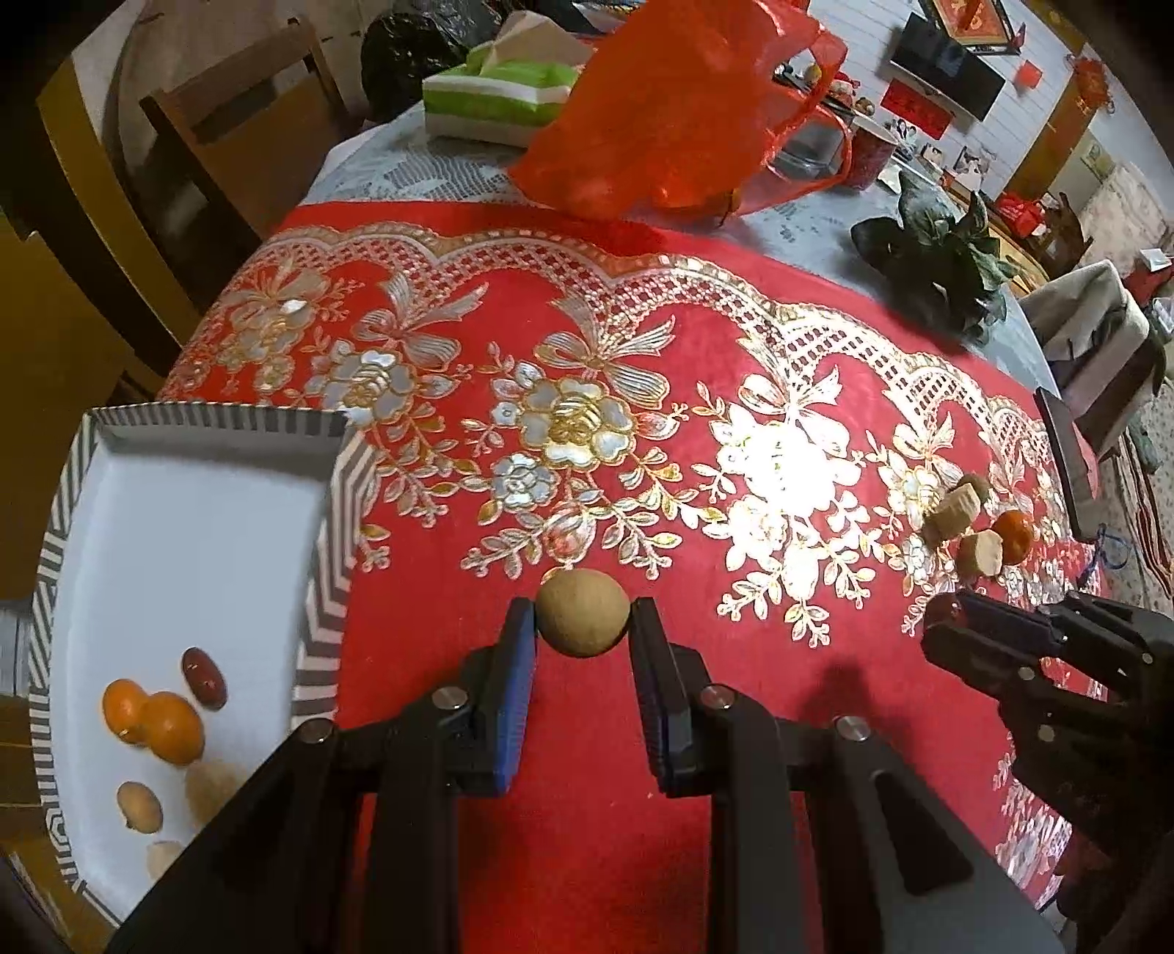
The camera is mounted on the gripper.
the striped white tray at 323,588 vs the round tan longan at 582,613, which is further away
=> the striped white tray
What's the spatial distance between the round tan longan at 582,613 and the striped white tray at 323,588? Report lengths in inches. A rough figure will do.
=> 4 inches
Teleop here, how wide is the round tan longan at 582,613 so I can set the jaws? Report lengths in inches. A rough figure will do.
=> 1 inch
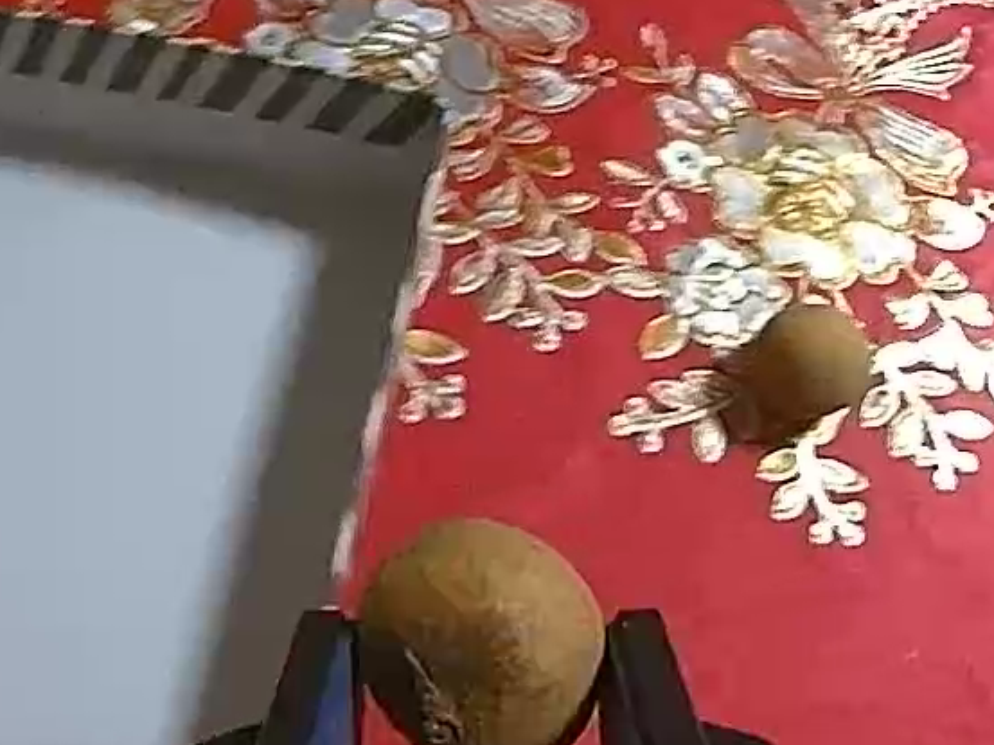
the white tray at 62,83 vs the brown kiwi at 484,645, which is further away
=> the white tray
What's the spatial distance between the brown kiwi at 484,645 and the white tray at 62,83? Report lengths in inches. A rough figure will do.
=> 7 inches
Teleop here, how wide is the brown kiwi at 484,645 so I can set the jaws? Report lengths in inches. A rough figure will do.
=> 1 inch
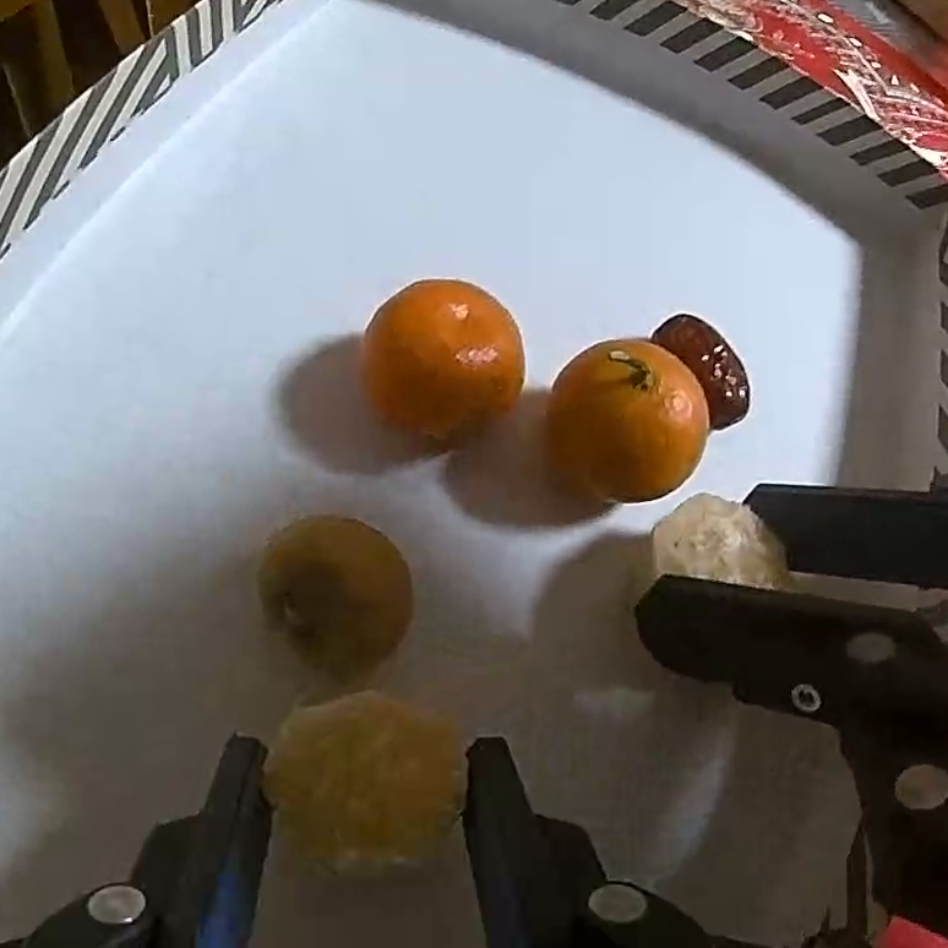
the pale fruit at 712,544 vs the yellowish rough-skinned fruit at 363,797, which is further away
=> the pale fruit
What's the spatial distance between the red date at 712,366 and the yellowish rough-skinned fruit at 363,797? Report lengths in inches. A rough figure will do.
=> 5 inches
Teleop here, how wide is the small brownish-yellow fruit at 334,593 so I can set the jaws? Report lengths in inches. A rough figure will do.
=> 1 inch
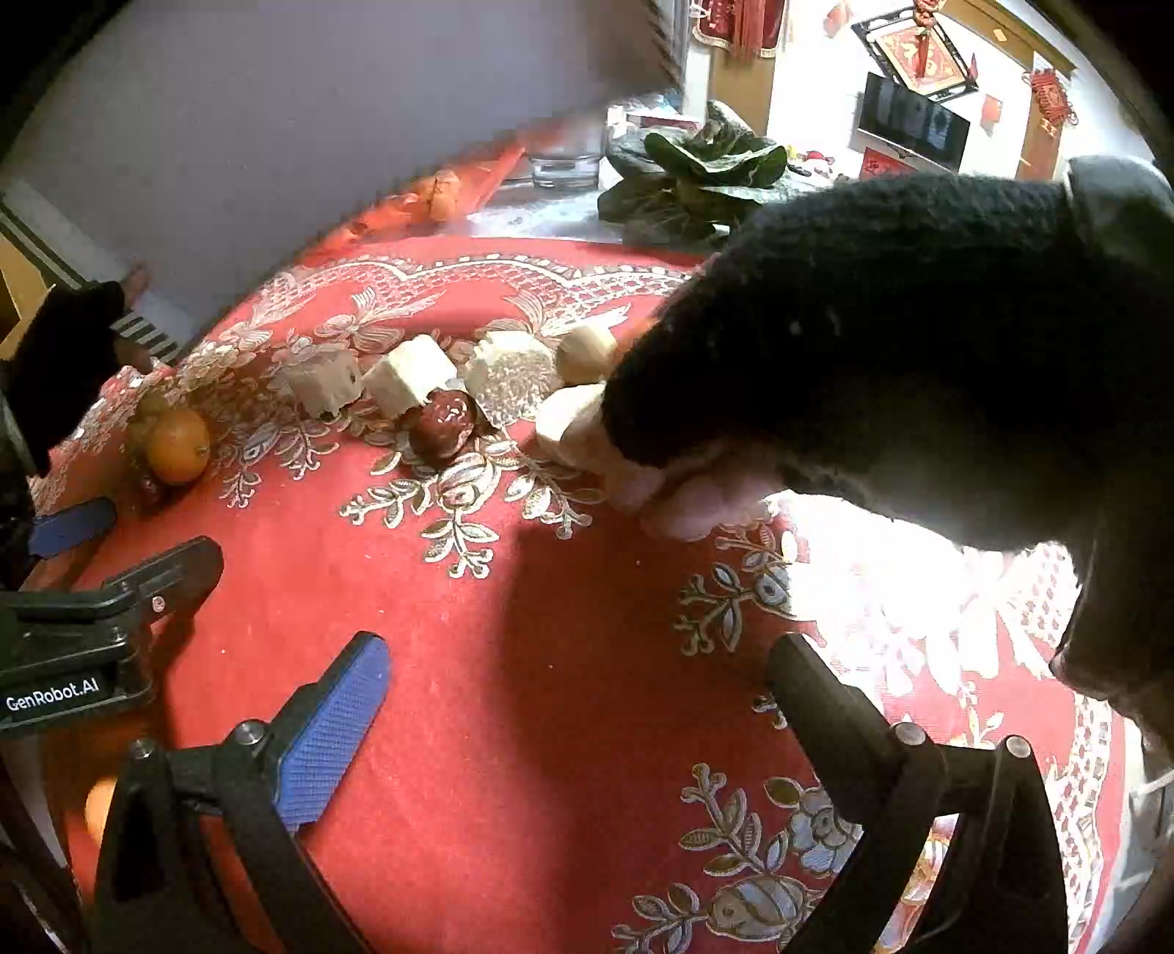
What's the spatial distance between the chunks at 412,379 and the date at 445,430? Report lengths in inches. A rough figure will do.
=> 1 inch
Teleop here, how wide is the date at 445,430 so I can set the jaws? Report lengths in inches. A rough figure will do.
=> 1 inch
